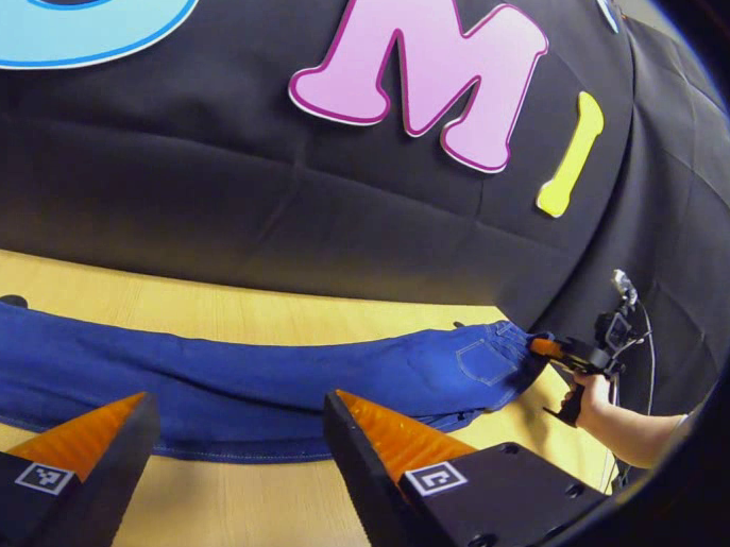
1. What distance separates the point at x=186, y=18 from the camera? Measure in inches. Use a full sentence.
From where the picture was taken, the point at x=186, y=18 is about 7.7 in away.
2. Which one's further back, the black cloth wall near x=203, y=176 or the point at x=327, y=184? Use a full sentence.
Between the black cloth wall near x=203, y=176 and the point at x=327, y=184, the more distant from the lens is the point at x=327, y=184.
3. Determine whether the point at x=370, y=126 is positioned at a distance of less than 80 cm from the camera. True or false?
True.
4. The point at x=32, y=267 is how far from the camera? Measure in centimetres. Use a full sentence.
The distance from the camera to the point at x=32, y=267 is 35.7 cm.
